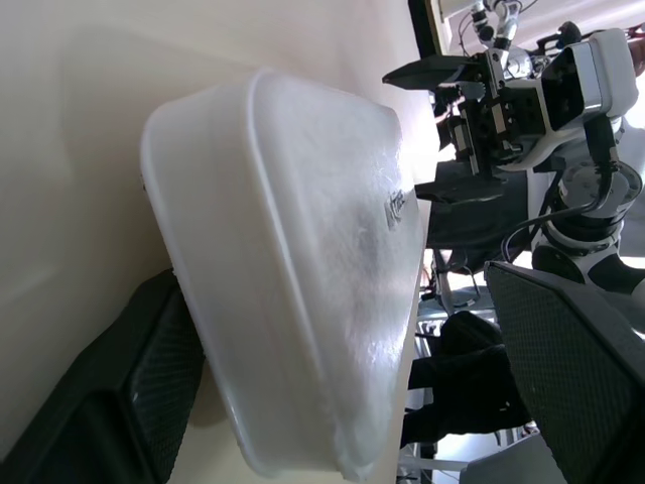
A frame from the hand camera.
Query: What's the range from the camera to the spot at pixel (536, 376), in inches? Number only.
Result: 3.1
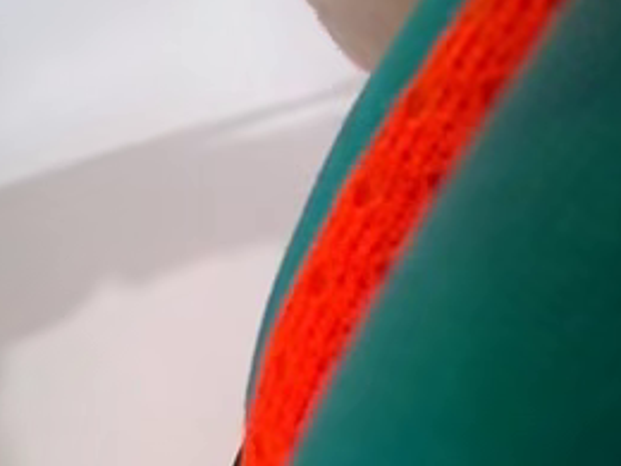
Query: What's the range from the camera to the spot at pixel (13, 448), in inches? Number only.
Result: 11.4
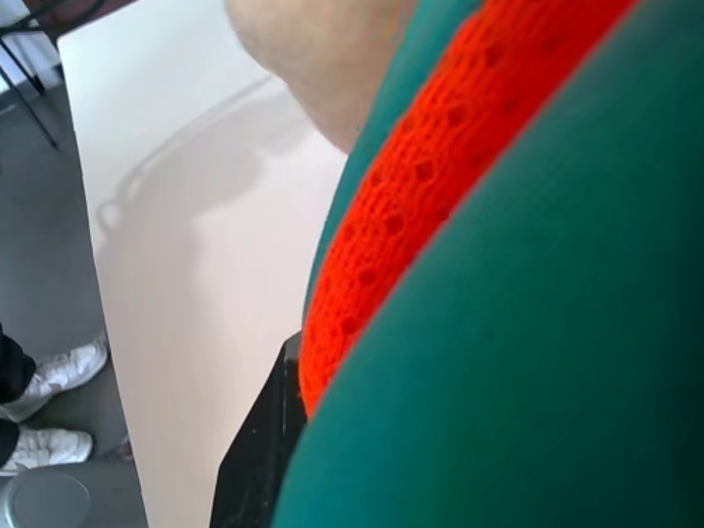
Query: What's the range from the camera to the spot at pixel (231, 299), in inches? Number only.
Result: 11.7
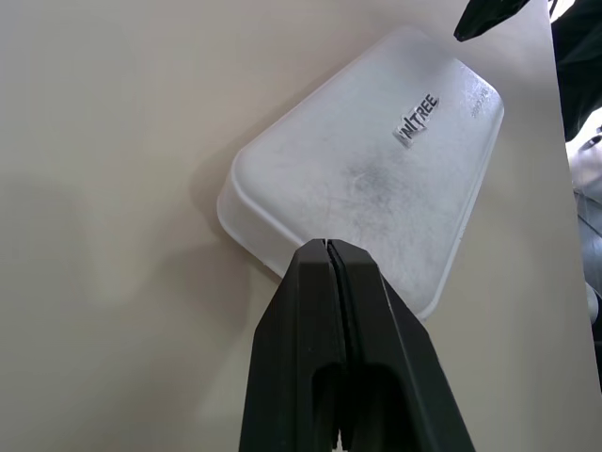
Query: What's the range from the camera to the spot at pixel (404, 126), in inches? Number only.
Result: 6.5
